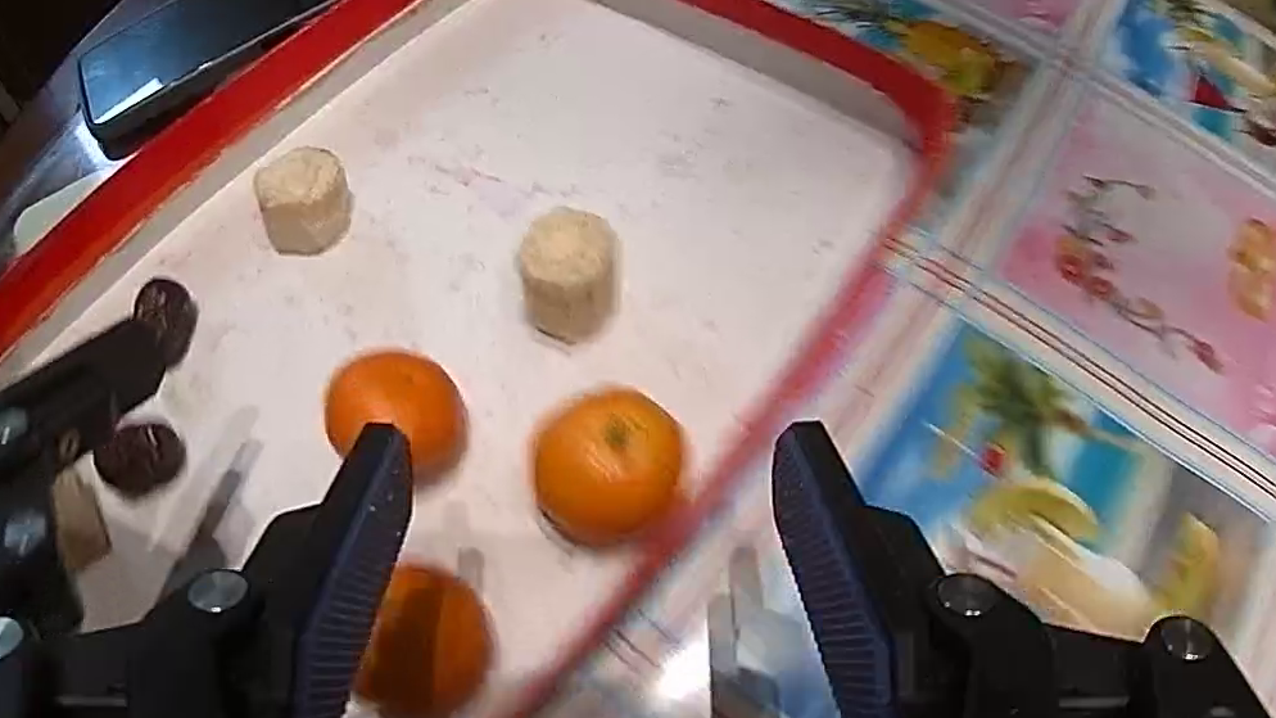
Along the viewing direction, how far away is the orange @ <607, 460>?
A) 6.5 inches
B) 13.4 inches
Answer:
A)
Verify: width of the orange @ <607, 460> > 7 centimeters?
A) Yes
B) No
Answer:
B)
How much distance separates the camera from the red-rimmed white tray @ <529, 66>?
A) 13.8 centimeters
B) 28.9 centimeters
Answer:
B)
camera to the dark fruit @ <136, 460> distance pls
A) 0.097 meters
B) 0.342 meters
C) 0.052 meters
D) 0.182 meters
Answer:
D)
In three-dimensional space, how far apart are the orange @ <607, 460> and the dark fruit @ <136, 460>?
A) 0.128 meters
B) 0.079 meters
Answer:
A)
